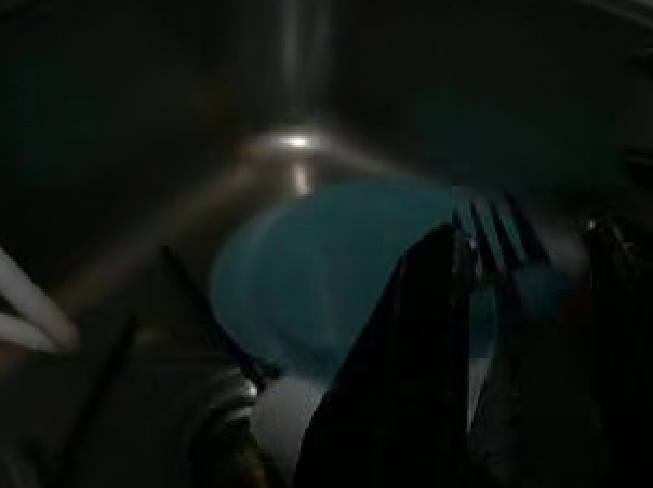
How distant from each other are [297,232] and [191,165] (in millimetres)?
85

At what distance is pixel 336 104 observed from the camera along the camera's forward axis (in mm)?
625

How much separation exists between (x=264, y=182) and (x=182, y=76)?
0.325ft

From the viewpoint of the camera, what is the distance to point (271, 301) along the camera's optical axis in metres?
0.560

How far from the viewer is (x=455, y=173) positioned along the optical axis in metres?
0.621

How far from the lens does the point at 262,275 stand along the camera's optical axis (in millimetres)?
573

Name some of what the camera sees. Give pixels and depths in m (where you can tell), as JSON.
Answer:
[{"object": "teal plate", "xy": [336, 268], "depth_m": 0.586}, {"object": "fork", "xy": [500, 229]}]

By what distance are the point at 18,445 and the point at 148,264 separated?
0.135m

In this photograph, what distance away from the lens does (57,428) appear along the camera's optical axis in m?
0.512

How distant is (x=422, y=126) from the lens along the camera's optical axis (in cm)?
61.3

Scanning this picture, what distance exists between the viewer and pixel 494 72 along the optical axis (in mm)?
560

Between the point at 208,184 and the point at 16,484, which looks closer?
the point at 16,484

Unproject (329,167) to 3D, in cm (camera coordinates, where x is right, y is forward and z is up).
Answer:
(0.3, 64.0, 5.6)

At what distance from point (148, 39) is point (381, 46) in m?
0.153

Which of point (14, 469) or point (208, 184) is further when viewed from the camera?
point (208, 184)

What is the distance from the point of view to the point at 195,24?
1.847 ft

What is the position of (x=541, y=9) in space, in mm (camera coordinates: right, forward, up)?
(132, 519, 145)
